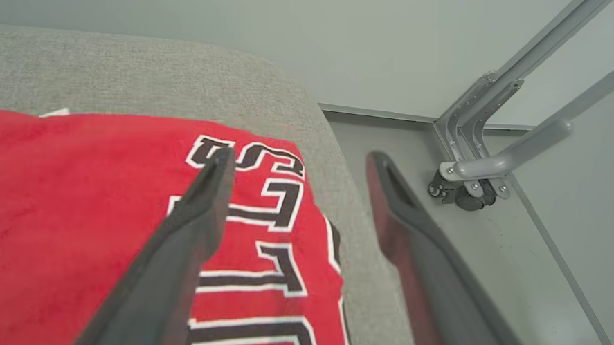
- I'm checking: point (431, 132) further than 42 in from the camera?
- no
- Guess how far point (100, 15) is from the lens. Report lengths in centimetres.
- 44 cm
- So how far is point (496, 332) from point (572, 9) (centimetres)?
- 67 cm
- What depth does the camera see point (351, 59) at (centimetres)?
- 60 cm
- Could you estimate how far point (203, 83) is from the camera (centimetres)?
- 25 cm
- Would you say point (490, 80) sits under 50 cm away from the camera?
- no
